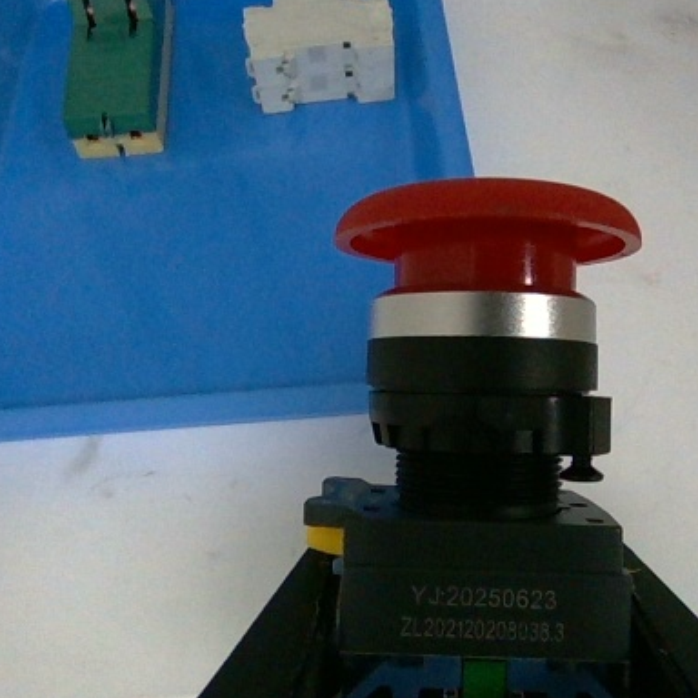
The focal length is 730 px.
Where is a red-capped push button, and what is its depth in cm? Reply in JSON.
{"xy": [457, 235], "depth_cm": 7.9}
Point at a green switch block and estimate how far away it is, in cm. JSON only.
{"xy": [117, 62], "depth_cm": 36.4}
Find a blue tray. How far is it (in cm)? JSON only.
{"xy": [57, 295], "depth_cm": 33.5}
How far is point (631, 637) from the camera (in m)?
0.077
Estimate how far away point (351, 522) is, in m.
0.076
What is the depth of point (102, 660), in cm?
25.9
